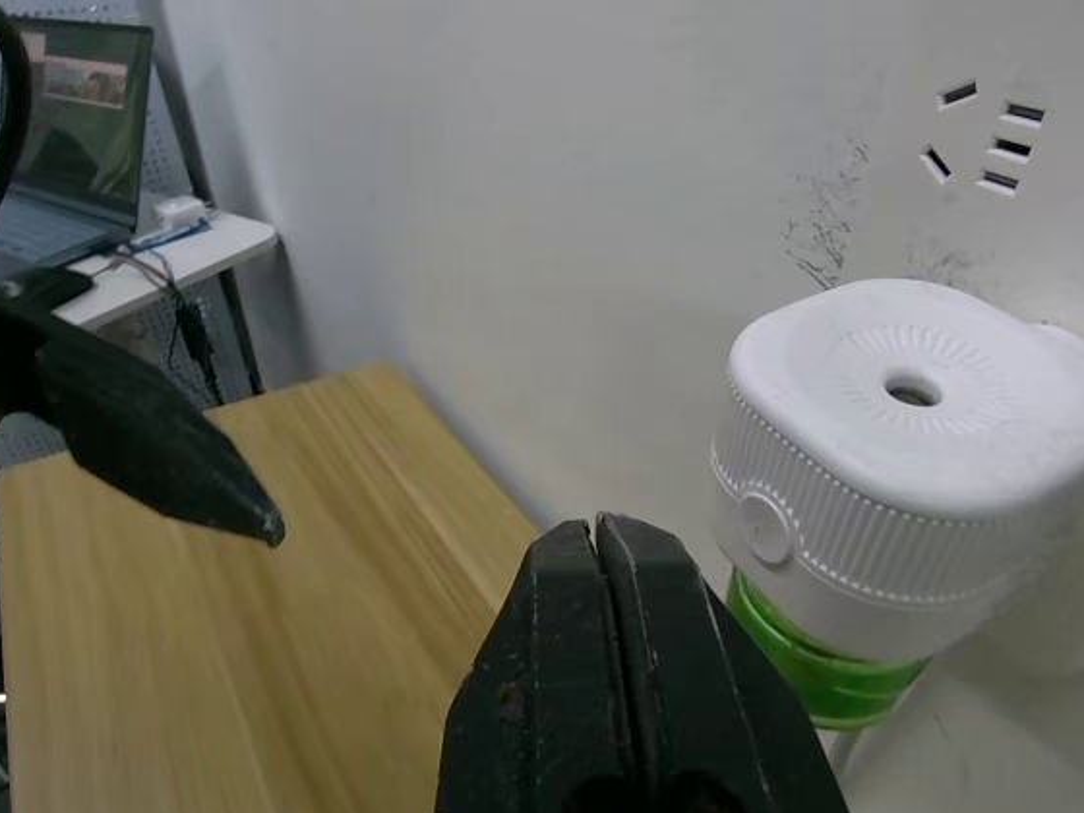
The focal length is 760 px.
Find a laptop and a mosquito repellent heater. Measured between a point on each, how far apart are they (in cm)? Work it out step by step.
Laptop: pixel (93, 53), depth ~ 92.9 cm
Mosquito repellent heater: pixel (914, 440), depth ~ 11.4 cm
Difference in the image plane ~ 78.0 cm
Depth difference = 92.9 - 11.4 = 81.5 cm
Straight-line distance = sqrt(difference in the image plane**2 + depth difference**2) = sqrt(78.0**2 + 81.5**2) = 112.8 cm
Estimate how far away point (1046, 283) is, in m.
0.149
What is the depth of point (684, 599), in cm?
7.5
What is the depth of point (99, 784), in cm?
33.5
